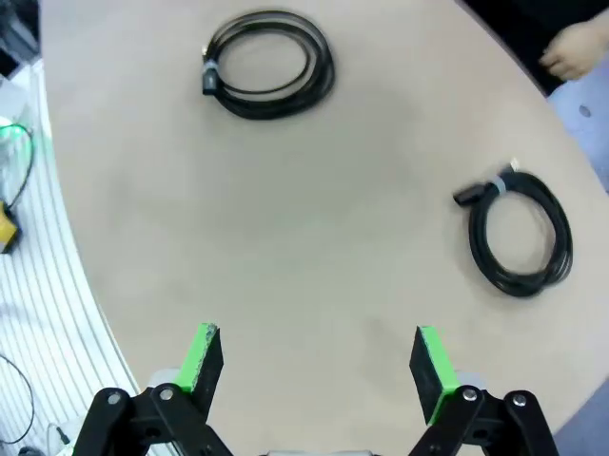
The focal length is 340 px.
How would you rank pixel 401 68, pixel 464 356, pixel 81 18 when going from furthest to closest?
1. pixel 81 18
2. pixel 401 68
3. pixel 464 356

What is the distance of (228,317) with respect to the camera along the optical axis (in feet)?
1.056

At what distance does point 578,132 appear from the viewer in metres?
1.251

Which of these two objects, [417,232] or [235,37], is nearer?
[417,232]

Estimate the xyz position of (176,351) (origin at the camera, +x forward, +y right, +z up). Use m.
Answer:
(0.318, -0.131, -0.117)

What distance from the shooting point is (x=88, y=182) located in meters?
0.360

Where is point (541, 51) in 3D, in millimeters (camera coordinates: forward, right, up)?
(489, 466, 362)

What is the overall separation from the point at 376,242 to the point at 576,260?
0.247 m

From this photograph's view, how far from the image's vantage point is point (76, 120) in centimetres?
38.0

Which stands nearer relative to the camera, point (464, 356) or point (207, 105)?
point (464, 356)

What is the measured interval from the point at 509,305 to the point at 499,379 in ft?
0.257

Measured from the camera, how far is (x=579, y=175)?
32.7 centimetres

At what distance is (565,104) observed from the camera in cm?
128.4

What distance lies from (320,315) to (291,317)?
0.027 m

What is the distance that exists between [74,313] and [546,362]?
679 millimetres

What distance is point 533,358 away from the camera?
0.965ft

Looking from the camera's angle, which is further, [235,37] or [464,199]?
[235,37]

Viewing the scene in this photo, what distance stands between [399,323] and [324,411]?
112 mm

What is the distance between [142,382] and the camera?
0.312m

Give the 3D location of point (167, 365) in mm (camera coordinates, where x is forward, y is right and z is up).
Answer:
(315, -141, -133)

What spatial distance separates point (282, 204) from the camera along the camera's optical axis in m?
0.340

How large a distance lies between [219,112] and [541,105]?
404 millimetres

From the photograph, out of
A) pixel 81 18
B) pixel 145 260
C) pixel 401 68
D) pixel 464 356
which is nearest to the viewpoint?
pixel 464 356
